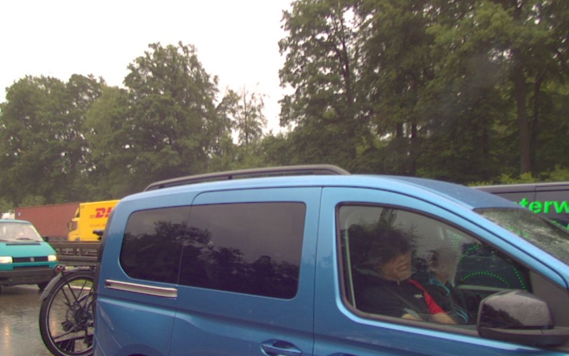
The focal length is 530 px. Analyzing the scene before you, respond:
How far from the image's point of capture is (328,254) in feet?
9.00

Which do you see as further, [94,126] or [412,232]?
[94,126]

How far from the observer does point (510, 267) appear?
83.8 inches

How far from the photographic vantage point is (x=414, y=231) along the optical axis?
2372 mm

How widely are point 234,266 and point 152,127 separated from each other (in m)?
61.0

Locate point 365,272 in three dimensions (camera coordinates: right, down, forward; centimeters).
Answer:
(38, 44, 258)

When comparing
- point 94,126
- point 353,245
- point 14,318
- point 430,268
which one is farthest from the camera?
point 94,126

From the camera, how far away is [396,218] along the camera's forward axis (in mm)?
2398

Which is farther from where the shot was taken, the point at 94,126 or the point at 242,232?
the point at 94,126

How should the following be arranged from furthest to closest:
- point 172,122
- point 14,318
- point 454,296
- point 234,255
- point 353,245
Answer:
point 172,122 > point 14,318 > point 454,296 > point 234,255 > point 353,245

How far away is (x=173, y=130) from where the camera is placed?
212 feet

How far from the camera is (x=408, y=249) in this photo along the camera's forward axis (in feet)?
7.61

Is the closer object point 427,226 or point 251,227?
point 427,226

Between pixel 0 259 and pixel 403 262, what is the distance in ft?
41.6

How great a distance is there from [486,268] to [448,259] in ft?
0.67

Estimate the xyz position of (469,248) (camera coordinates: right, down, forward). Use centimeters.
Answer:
(72, 27, 218)

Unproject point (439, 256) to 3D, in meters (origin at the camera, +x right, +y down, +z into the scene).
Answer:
(0.63, 0.32, 2.26)

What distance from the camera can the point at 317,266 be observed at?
2510mm

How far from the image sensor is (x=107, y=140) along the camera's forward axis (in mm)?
62280

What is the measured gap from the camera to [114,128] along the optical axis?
63.4 metres

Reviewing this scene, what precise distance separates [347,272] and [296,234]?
1.07ft

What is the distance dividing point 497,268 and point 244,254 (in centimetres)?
119

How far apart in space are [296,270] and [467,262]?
90 cm
